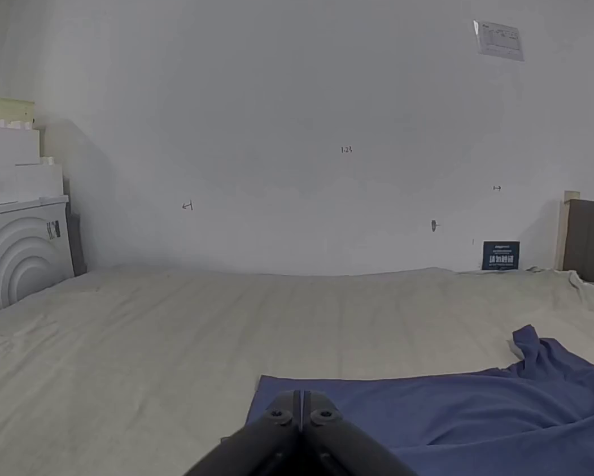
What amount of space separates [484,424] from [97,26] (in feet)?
6.526

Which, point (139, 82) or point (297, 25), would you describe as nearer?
point (297, 25)

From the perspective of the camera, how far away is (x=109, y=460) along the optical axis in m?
0.298

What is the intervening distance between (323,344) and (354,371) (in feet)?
0.380

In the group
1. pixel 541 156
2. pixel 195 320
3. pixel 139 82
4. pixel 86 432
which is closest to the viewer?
pixel 86 432

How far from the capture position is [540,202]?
1.089 meters

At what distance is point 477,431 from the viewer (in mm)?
338

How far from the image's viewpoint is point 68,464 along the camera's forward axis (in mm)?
272

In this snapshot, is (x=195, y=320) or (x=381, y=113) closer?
(x=195, y=320)

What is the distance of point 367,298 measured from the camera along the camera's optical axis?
888 mm

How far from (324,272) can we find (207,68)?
3.122ft

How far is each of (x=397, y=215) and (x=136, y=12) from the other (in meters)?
1.490

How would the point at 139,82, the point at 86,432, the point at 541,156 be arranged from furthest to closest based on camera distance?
1. the point at 139,82
2. the point at 541,156
3. the point at 86,432

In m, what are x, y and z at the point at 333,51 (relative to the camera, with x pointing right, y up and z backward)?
(0.140, 0.718, -1.099)

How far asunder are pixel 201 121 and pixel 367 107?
647mm

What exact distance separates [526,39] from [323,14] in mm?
886

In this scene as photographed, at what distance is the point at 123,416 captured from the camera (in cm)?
38.6

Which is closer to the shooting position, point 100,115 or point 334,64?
point 334,64

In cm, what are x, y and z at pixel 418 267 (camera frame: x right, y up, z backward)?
(47.6, -11.4, -119.7)

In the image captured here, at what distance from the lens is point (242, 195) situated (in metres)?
1.234

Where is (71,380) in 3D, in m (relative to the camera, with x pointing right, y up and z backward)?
(-0.415, -0.255, -0.455)

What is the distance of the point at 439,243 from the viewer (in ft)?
3.849

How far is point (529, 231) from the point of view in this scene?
3.655 ft
